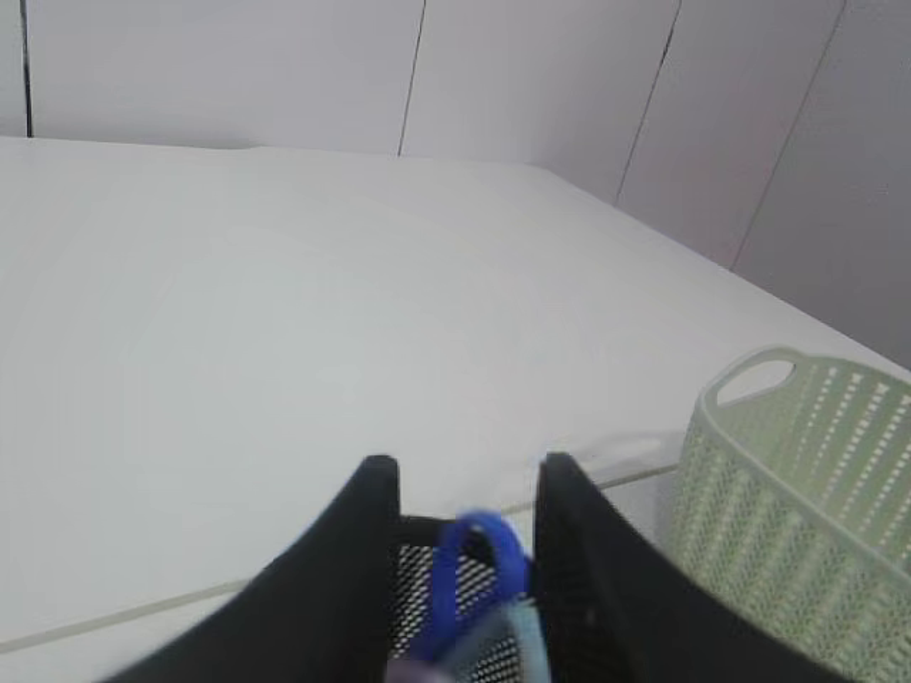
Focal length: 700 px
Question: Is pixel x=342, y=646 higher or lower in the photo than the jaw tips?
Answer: lower

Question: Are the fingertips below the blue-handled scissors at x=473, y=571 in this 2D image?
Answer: no

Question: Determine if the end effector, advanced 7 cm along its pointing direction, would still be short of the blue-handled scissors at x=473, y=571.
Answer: no

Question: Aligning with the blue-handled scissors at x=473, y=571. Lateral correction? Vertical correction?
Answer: right 0 cm, down 6 cm

